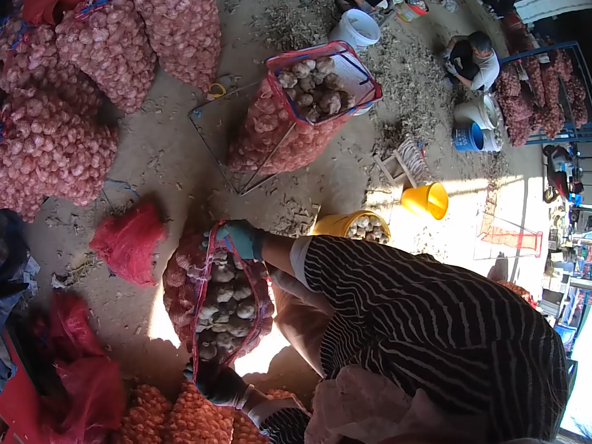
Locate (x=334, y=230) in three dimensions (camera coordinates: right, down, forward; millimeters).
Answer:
(171, 37, 1115)

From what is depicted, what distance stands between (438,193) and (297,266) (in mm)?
1307

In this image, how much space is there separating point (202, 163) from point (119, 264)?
59.0 centimetres

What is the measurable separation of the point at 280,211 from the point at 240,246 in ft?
2.433

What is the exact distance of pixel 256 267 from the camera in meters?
0.632

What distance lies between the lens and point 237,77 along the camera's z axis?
1.109 m

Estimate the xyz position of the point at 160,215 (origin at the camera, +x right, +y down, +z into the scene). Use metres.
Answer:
(-0.606, -0.032, 1.018)

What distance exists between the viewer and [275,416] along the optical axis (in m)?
0.403

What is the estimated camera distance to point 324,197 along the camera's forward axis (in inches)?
53.59

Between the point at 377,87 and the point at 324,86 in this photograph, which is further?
the point at 324,86

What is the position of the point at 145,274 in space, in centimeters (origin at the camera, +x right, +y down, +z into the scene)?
(-65.7, 23.0, 95.7)

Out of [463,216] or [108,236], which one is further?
[463,216]

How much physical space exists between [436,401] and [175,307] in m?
0.567

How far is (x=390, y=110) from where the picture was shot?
1495 mm

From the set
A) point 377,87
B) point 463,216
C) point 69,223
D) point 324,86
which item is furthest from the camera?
point 463,216

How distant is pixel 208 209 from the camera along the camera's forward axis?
1101 millimetres

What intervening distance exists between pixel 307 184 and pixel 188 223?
630 mm

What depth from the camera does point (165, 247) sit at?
1040mm

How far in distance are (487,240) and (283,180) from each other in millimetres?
2346

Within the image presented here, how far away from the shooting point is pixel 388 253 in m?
0.339

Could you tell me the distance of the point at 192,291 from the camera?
51.2 centimetres

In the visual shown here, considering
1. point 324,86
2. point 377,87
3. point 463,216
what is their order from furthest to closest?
point 463,216
point 324,86
point 377,87
